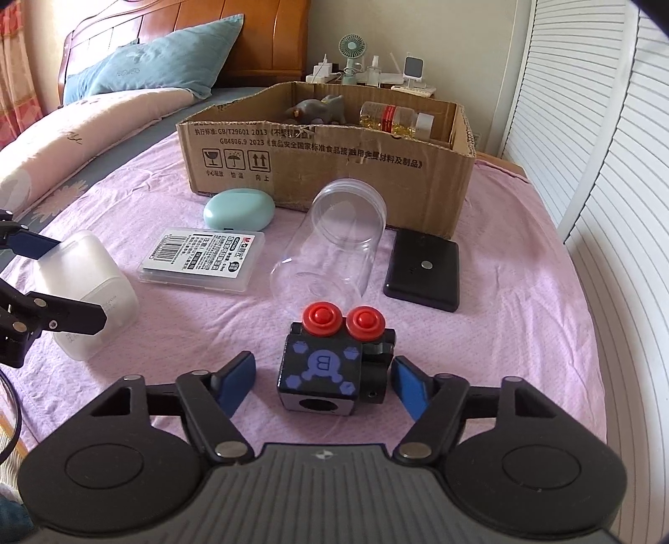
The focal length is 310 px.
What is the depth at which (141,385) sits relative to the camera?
7.9cm

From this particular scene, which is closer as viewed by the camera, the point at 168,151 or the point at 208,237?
the point at 208,237

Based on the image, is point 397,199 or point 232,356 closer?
point 232,356

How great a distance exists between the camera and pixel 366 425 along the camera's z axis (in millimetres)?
141

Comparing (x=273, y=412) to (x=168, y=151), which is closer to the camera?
(x=273, y=412)

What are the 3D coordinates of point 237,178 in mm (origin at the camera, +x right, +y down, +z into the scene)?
(-76, -96, 257)

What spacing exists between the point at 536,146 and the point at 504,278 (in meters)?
0.857

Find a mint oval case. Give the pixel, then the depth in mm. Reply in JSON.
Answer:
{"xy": [238, 209], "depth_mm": 230}

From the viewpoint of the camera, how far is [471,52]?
0.868m

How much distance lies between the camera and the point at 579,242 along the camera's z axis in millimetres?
443

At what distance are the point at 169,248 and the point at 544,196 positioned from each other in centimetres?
89.0

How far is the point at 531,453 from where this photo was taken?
0.154ft

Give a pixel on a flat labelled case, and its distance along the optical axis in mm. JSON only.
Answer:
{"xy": [203, 257], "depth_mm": 206}

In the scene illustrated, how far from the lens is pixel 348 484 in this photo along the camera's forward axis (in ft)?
0.155

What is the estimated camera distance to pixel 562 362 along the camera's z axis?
0.159 m

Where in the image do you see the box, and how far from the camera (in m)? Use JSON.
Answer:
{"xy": [84, 289], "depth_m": 0.140}

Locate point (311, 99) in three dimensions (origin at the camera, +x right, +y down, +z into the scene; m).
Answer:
(-0.015, -0.239, 0.347)

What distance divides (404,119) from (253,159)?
0.696 feet

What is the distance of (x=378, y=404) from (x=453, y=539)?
119 millimetres

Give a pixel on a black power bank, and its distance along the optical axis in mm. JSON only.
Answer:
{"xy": [422, 268], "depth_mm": 207}

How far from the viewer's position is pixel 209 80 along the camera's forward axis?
863 millimetres
